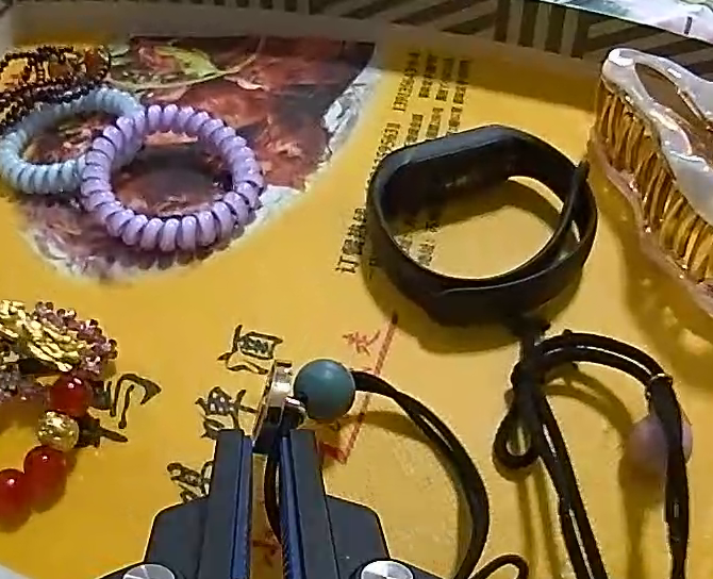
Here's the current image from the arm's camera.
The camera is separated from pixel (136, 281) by 17.1 centimeters.
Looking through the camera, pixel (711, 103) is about 18.0 centimeters away.
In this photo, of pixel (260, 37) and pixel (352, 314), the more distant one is pixel (260, 37).
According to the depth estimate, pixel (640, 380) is 14.4 centimeters from the camera.
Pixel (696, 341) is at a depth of 16.4 centimeters.
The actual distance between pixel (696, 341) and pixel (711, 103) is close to 7.5 centimeters.
